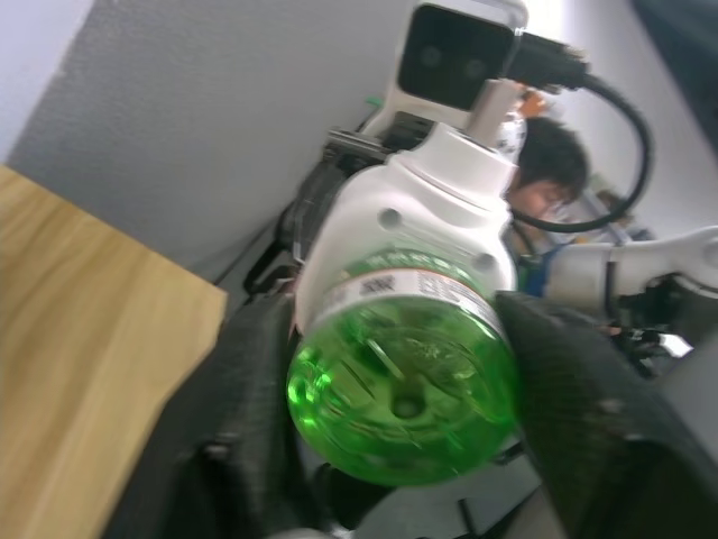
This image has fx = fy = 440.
> Checking: how far is pixel (x=705, y=239) from the heater located at (x=421, y=220)? In centimetres, please. Leave out the unit.
26.1
> Checking: how far is pixel (x=31, y=263) from pixel (x=440, y=118)? In centimetres, please. Leave out the unit.
38.8
> Checking: how far is pixel (x=118, y=32) from pixel (x=229, y=338)? In centimetres, please. Leave out the unit.
63.7
